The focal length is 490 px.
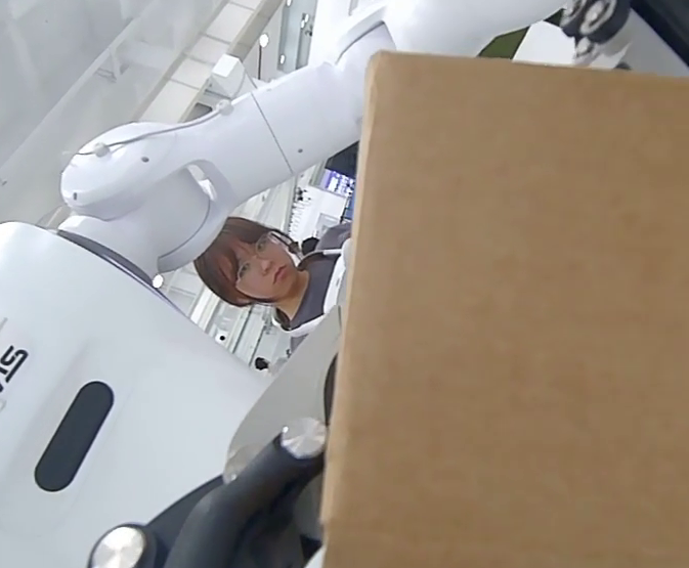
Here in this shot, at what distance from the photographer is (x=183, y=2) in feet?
18.881

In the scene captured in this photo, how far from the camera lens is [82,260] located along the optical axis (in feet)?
1.229

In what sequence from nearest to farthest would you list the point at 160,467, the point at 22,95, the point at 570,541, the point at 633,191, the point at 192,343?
the point at 570,541 → the point at 633,191 → the point at 160,467 → the point at 192,343 → the point at 22,95

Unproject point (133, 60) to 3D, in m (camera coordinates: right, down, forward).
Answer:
(-2.334, -2.446, 5.422)

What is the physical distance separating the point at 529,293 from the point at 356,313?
0.025 metres

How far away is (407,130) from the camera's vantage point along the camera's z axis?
0.081m

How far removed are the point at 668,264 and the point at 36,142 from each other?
5.589m

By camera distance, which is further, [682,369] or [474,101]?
[474,101]

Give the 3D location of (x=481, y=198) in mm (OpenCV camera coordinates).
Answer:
(21, -14, 75)

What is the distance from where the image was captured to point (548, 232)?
0.235 feet

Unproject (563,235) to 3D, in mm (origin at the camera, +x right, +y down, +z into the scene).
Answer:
(33, -7, 71)

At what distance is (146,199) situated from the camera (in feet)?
1.512

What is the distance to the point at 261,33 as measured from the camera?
5993 millimetres

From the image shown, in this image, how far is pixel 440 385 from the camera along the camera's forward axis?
0.061 m

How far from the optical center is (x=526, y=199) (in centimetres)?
7.4

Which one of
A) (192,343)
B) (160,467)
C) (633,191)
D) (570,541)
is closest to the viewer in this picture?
(570,541)

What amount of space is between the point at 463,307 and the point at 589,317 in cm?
1.8

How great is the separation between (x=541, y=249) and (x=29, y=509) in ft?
1.096

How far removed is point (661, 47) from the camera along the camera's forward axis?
10.9 cm

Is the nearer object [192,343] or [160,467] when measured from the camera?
[160,467]

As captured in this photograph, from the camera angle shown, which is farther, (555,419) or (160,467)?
(160,467)

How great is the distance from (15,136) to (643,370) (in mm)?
5615

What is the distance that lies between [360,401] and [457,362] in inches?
0.53
